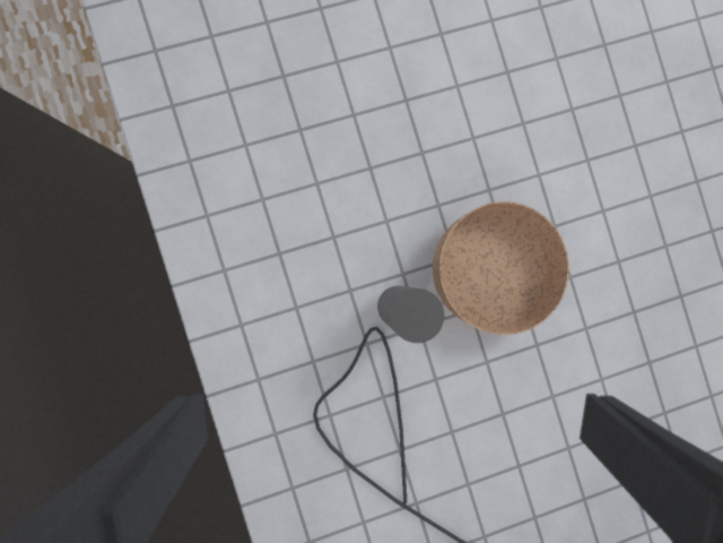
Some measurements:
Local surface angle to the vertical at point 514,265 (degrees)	90
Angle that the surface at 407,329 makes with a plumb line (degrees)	90
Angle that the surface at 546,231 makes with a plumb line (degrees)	4
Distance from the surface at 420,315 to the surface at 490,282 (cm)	11.3
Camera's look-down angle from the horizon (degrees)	86
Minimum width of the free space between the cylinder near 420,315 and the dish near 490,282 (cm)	1.7
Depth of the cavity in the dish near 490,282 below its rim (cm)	2.7
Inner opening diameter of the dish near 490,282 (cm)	10.9
